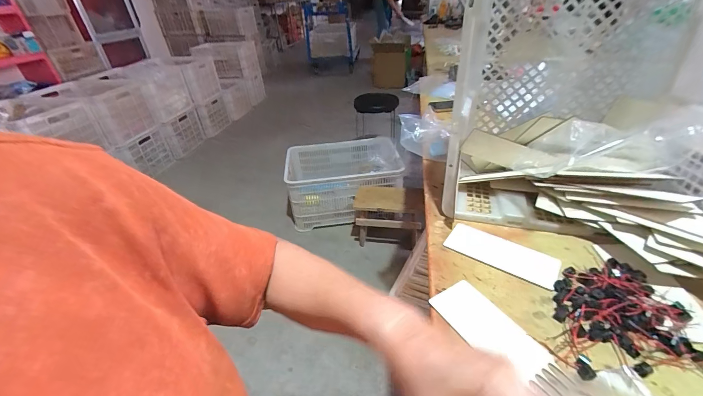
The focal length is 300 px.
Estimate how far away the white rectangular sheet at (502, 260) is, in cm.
44.6
